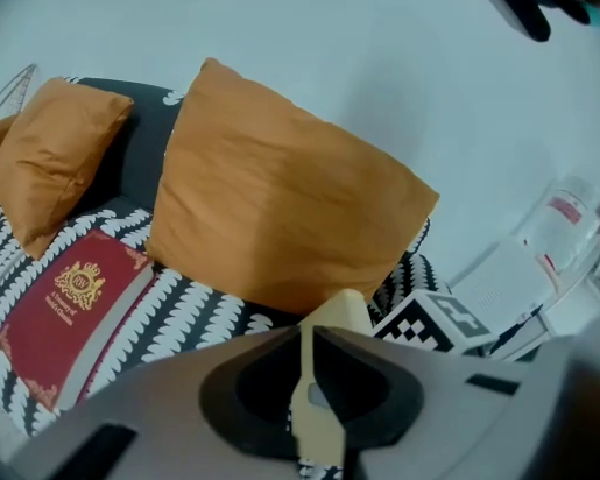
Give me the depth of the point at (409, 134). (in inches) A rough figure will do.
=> Approximately 14 inches.
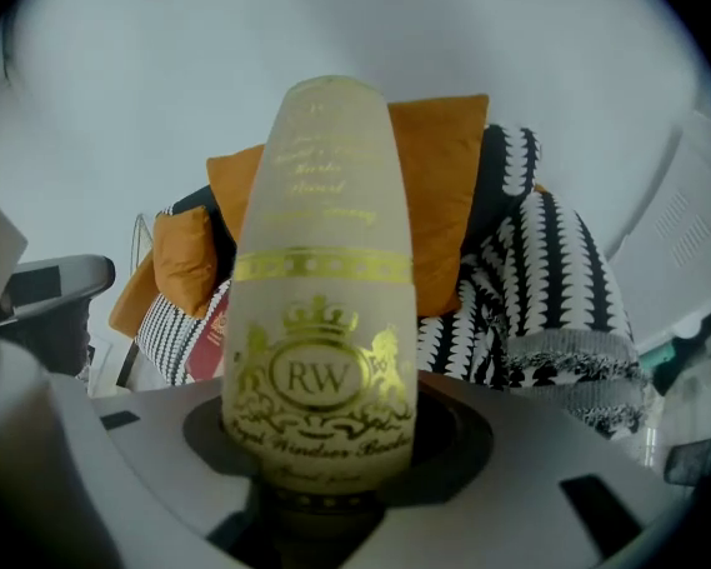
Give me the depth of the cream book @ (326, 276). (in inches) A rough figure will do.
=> Approximately 2 inches.
